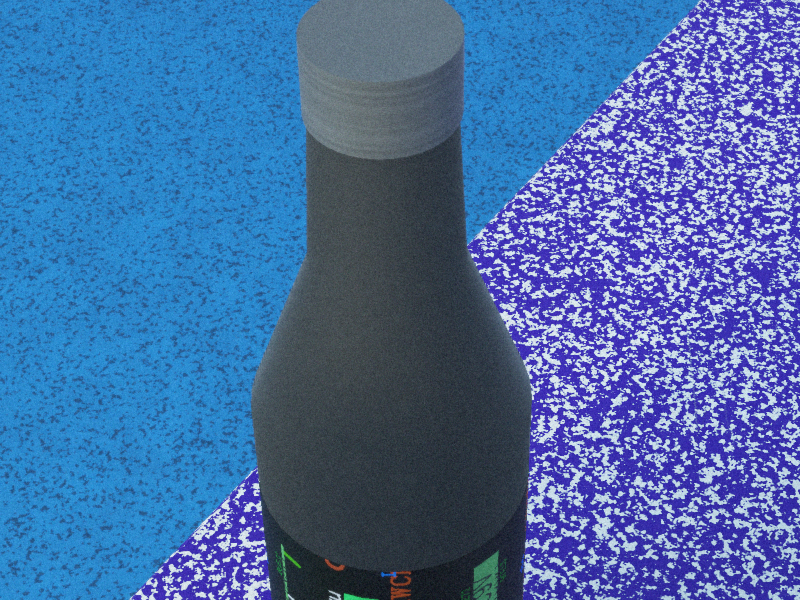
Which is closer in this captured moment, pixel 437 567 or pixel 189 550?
pixel 437 567

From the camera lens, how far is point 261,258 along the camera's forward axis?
2.031m

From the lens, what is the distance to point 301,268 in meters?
0.361

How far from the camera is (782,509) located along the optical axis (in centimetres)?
53.7

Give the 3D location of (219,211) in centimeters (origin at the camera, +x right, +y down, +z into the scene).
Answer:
(-21.0, -10.3, 209.2)

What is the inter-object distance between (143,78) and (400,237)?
6.543 ft

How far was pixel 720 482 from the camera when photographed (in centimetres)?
54.5

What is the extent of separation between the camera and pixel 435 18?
1.061ft

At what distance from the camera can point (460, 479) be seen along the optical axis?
36.5cm

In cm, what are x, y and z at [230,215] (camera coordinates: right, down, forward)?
(-19.6, -9.8, 208.6)

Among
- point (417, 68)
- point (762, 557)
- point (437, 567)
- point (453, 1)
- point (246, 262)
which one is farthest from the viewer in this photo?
point (453, 1)

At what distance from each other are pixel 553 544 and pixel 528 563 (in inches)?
0.41

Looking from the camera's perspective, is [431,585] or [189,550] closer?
[431,585]

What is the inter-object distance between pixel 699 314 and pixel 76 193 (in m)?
1.601

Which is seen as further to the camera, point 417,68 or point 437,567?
point 437,567

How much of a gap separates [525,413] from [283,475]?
52 mm

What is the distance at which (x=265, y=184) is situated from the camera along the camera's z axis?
212.6cm

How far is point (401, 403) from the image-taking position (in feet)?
1.161

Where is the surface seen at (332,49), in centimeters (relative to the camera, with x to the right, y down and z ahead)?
(-1.2, -4.4, 31.7)

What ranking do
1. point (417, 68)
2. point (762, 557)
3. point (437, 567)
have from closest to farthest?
1. point (417, 68)
2. point (437, 567)
3. point (762, 557)

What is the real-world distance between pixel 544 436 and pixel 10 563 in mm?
1251

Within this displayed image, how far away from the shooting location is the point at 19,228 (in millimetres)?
2076

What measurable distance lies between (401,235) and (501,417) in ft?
0.175
